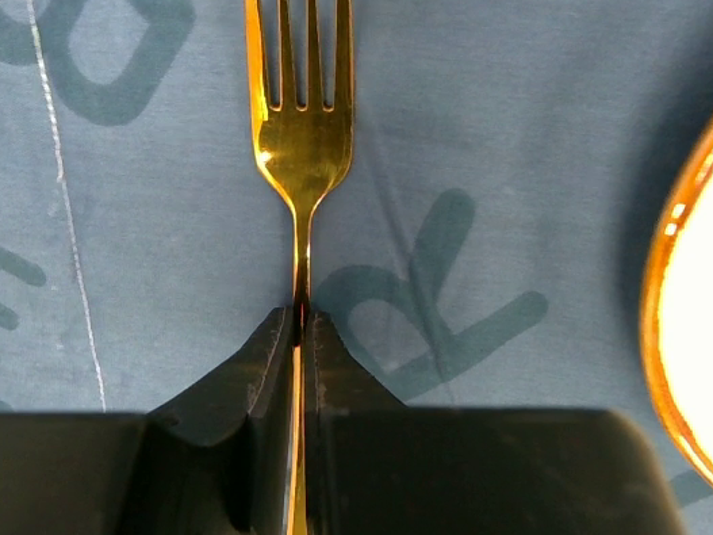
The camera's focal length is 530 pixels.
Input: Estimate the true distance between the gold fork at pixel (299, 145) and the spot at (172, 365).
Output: My estimate is 8.2 cm.
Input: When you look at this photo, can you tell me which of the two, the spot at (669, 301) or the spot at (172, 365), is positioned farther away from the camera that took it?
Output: The farther one is the spot at (172, 365).
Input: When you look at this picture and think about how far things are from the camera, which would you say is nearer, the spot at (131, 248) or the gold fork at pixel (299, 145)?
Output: The gold fork at pixel (299, 145) sits closer.
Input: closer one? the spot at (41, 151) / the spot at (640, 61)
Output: Pretty sure it's the spot at (640, 61).
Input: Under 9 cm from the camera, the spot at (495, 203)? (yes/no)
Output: No
